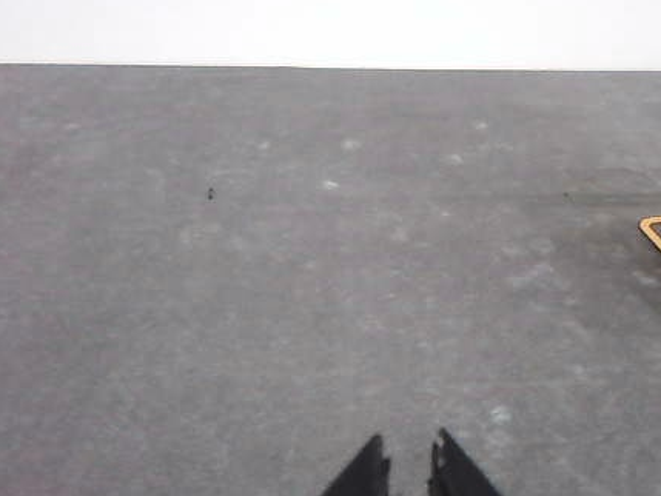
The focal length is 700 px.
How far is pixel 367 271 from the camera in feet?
1.256

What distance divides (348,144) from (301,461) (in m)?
0.321

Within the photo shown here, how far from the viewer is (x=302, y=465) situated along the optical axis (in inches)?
10.35

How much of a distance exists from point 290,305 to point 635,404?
17.0cm

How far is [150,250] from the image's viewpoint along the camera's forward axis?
1.329ft

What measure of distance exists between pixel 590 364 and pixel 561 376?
0.060ft

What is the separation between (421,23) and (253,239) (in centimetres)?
36.8

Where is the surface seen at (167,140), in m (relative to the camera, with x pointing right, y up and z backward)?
(-0.120, 0.079, -0.543)

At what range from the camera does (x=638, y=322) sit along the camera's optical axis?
337 mm

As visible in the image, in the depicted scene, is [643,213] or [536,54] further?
[536,54]

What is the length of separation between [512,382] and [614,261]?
132 mm

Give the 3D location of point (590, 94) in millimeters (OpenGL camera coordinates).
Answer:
(245, 145, -647)

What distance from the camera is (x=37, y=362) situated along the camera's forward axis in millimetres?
321

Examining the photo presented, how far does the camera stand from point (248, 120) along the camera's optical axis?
0.581 m

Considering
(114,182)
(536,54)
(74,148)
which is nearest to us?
(114,182)

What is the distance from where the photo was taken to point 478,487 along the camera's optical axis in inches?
3.96

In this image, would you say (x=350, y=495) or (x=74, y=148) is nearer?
(x=350, y=495)

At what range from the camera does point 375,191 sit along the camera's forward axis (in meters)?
0.470

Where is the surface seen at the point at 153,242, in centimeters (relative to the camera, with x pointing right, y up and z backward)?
(-9.9, 0.3, -41.2)

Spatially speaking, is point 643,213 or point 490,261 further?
point 643,213

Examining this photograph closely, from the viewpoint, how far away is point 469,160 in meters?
0.515

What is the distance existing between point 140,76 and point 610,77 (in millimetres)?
455

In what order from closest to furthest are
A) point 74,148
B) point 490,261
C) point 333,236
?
point 490,261 < point 333,236 < point 74,148
